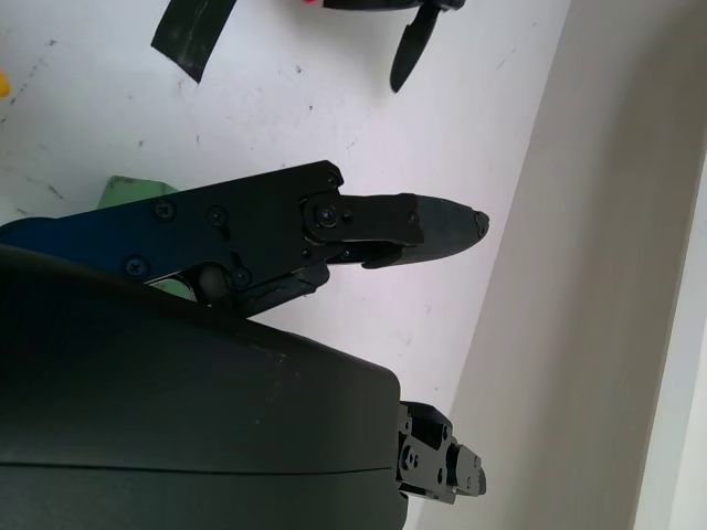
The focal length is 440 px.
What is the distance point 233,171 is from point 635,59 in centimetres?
82.0

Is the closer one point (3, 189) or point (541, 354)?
point (3, 189)

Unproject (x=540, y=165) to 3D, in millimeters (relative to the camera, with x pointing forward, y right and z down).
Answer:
(737, 303, -172)

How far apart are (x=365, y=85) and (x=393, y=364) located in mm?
276

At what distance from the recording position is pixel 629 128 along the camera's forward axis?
730mm

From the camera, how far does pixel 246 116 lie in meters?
0.254

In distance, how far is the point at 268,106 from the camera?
0.267 metres

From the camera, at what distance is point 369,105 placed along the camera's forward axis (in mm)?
355

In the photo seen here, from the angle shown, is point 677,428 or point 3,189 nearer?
point 3,189

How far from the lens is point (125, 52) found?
19.3 centimetres

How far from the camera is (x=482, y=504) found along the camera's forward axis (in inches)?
24.06

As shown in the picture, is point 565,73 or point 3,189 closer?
point 3,189

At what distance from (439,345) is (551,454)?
24.3cm

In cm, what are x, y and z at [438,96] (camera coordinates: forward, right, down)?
(45.0, 7.8, -17.6)

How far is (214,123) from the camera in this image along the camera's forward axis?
0.237 m

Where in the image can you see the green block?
(130, 193)

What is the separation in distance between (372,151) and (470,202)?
241 millimetres

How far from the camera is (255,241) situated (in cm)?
8.4
